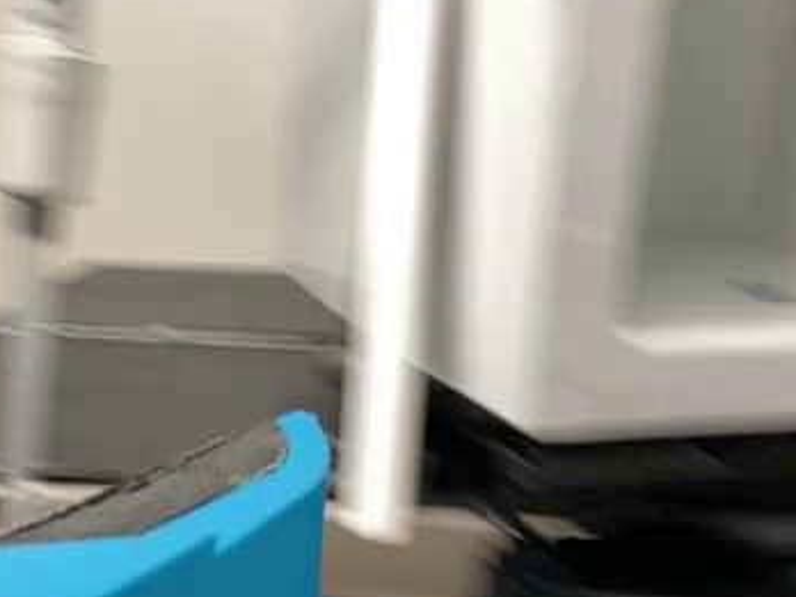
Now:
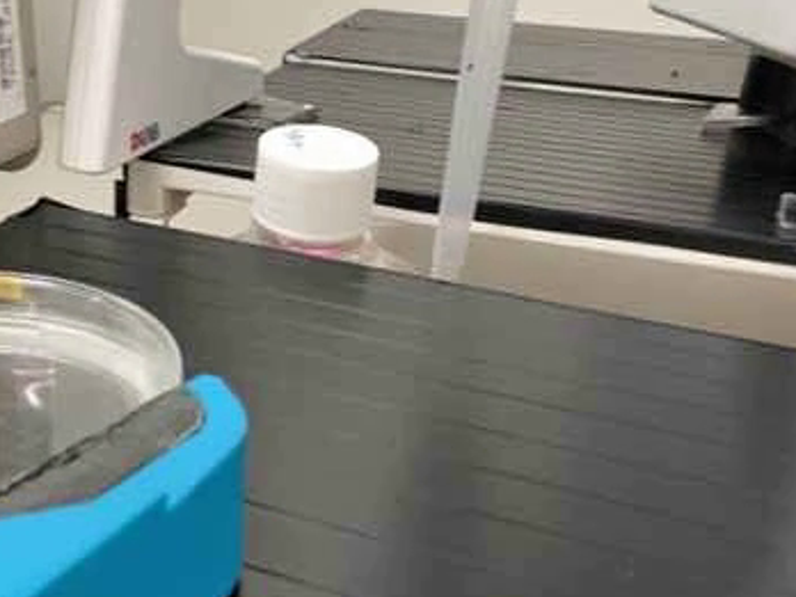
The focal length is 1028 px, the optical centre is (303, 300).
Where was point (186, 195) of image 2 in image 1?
out of view
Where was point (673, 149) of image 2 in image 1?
[278, 400]
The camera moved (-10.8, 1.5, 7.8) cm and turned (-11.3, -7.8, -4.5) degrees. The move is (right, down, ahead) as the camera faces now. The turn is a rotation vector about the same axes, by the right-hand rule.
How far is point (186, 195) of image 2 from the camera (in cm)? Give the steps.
In image 1: out of view, so can't triangulate
Depth ≈ 40.7 cm
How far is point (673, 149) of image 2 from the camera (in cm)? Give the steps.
In image 1: (278, 400)
Lens distortion: small
Without the rotation = (278, 400) rotated by (11.3, 7.8, 4.5) degrees = (419, 200)
Disparity in x = 419 - 673 = -254 px
Pixels from centre = 419 - 303 = 116 px
Depth = (focal length * move right - pixels from centre * move ahead) / disparity = (1028 * (-10.8) - 116 * 7.8) / (-254) = (-11102.4 - 904.8) / (-254) = -12007.2 / (-254) = 47.3 cm
